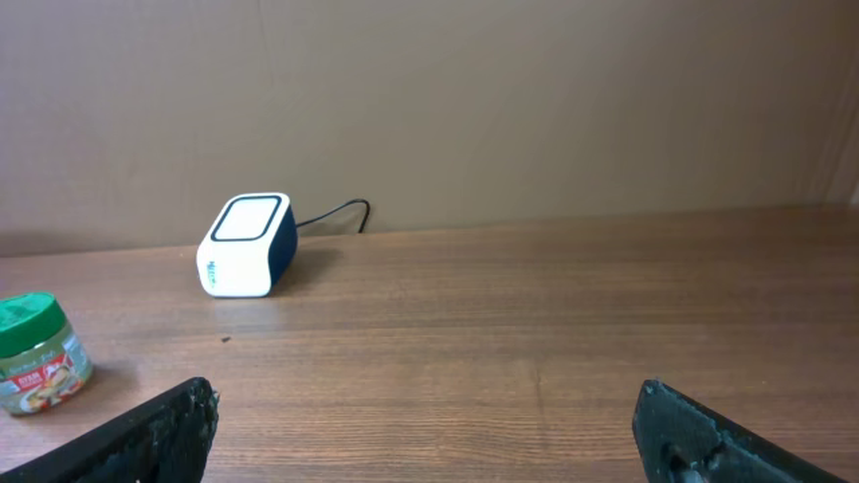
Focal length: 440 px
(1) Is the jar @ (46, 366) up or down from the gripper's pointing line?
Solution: Go down.
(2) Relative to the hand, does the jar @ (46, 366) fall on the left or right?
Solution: Hmm, left.
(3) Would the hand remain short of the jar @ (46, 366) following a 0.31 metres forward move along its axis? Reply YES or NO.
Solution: NO
